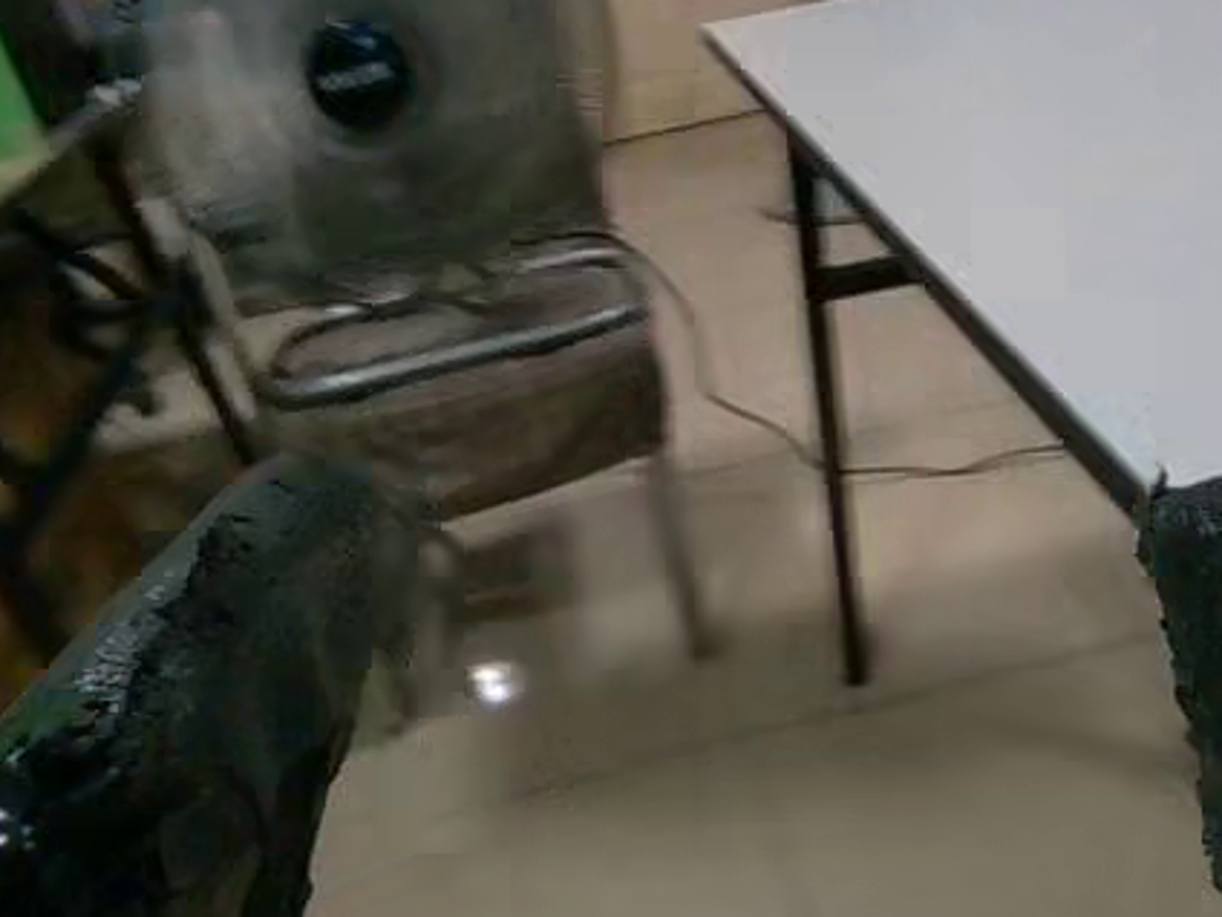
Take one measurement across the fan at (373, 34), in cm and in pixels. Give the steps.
Real size ~ 41.1 cm
Edge pixels: (116, 58), (604, 13)
Size in the image = sqrt((604 - 116)**2 + (58 - 13)**2) = 490 px
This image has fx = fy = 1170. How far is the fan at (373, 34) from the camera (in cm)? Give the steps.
Distance = focal length * real size / size in the image = 1170 * 41.1 / 490 = 98.1 cm
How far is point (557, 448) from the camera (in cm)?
102.4
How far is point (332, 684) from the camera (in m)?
0.09
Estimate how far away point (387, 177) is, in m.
1.03
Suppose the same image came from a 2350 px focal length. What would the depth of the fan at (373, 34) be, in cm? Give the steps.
Distance = focal length * real size / size in the image = 2350 * 41.1 / 490 = 197.1 cm
